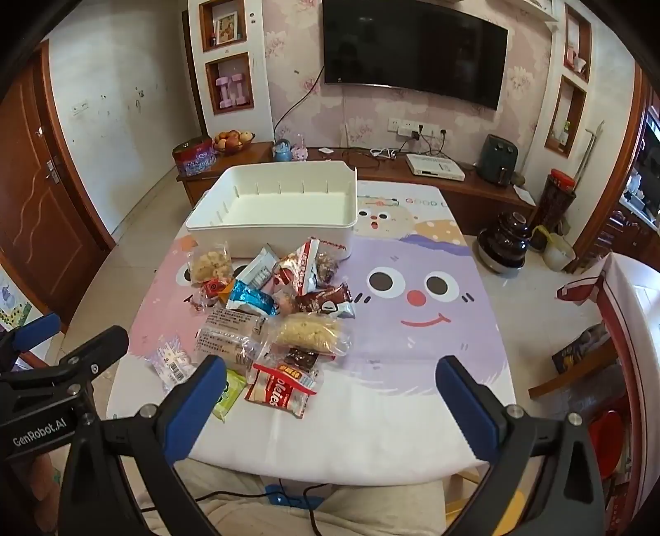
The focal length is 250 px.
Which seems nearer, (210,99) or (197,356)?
(197,356)

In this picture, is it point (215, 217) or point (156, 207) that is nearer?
point (215, 217)

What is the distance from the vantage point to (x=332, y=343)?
308mm

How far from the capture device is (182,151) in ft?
3.346

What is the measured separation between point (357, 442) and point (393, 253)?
0.332 metres

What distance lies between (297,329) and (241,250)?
20.9 cm

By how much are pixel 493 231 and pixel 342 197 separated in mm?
1158

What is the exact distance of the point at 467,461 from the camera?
233mm

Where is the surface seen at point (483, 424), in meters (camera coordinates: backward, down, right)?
(-0.064, 0.047, 0.051)

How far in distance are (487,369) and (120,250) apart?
7.793 feet

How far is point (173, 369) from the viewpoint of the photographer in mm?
291

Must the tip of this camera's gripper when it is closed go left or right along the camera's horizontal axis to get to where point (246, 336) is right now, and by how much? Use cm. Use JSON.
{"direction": "left", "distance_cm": 11.3}

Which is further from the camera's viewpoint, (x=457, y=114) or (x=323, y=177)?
(x=457, y=114)

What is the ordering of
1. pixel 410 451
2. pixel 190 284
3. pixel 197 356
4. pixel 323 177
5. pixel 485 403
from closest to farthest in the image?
1. pixel 485 403
2. pixel 410 451
3. pixel 197 356
4. pixel 190 284
5. pixel 323 177

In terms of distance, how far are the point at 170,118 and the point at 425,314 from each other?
3109mm

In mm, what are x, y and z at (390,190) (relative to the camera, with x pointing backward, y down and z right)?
(-611, -243, 153)

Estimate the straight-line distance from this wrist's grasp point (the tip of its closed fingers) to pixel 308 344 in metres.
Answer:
0.192

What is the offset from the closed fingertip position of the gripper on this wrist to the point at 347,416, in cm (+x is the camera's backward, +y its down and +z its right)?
(-16.0, 13.1, 1.9)

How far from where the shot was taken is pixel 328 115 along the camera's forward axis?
4.386ft

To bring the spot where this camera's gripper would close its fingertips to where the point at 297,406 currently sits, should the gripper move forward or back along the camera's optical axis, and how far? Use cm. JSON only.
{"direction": "forward", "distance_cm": 15.7}

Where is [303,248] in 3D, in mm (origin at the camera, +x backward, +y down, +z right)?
(-367, -52, -40)

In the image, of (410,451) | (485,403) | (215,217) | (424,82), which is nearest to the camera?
(485,403)

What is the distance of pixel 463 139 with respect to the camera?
1.327 metres

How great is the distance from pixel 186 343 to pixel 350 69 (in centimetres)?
152.3

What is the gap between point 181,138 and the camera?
223.5cm

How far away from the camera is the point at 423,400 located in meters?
0.295

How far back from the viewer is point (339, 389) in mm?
311
